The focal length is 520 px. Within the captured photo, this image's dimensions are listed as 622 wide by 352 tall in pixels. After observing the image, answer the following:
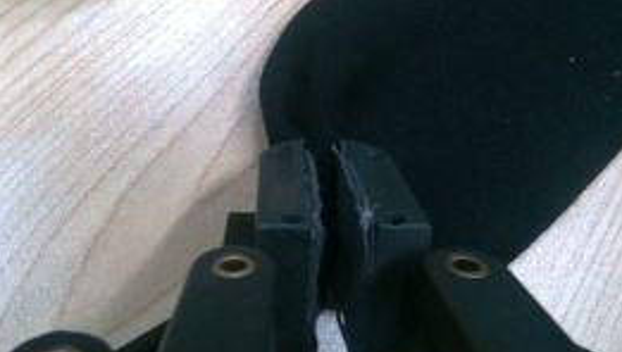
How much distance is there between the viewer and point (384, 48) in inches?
4.67

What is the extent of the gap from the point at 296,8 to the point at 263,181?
0.065 meters

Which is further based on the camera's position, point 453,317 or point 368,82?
point 368,82

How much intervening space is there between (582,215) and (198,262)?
0.096 m

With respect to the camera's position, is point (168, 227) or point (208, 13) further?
point (208, 13)

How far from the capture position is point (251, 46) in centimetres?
12.4

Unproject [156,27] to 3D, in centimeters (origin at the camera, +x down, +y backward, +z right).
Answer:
(-3.6, -12.0, -3.7)

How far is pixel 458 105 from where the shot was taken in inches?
4.58

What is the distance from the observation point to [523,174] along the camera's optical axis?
0.367ft

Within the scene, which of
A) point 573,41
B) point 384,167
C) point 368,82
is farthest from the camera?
point 573,41

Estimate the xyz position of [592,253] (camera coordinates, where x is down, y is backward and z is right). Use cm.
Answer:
(1.8, -12.5, 6.5)

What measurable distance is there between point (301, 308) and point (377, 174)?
2.6cm

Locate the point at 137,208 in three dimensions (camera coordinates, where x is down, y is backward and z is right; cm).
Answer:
(0.7, -10.4, -3.6)

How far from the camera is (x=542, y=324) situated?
0.207 feet

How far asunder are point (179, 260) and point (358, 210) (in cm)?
4.3

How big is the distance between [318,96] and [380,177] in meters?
0.026

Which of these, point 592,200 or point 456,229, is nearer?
point 456,229

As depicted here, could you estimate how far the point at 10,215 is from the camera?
97 millimetres

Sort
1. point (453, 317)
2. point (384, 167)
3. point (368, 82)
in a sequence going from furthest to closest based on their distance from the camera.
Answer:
point (368, 82) → point (384, 167) → point (453, 317)

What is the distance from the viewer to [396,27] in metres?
0.122

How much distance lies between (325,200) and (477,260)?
29mm

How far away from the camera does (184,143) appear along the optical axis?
0.366 ft

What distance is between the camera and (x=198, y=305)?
63mm
